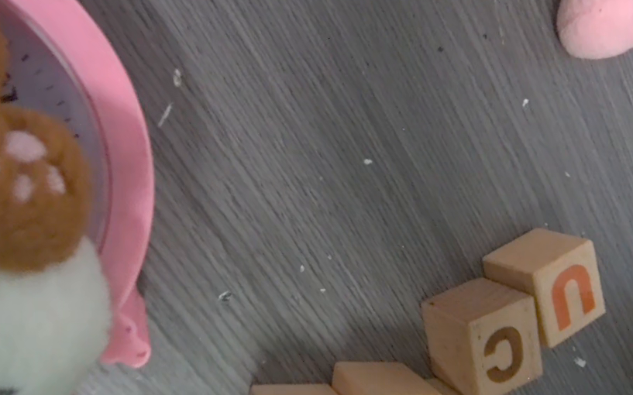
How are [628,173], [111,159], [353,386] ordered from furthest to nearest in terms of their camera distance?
[628,173]
[353,386]
[111,159]

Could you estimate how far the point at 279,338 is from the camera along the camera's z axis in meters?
0.17

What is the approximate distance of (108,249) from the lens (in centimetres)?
11.7

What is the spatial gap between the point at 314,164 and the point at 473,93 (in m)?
0.07

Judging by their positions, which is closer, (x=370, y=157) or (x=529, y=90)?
(x=370, y=157)

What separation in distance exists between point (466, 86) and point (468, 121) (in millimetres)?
12

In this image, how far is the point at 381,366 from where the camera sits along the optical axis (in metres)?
0.19

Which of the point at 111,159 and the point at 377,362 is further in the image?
the point at 377,362

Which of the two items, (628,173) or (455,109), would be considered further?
(628,173)

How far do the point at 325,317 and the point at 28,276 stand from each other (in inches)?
4.44

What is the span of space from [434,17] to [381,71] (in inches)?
1.11

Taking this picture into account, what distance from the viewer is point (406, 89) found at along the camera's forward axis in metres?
0.19

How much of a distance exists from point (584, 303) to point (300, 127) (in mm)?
120

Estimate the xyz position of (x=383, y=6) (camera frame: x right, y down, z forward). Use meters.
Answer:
(0.023, -0.061, 0.181)

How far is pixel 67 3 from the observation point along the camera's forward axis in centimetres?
11.1

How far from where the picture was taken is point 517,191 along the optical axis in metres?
0.21

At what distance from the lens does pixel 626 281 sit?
23.8 centimetres

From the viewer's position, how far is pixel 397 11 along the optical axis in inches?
7.21

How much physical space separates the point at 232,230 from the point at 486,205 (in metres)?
0.10

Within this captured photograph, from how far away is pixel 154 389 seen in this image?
0.16m

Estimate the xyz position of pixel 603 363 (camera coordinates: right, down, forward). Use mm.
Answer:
(135, 73, 238)

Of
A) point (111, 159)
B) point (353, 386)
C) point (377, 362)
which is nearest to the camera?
point (111, 159)

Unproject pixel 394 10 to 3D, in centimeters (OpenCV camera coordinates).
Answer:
(2.7, -6.0, 18.2)
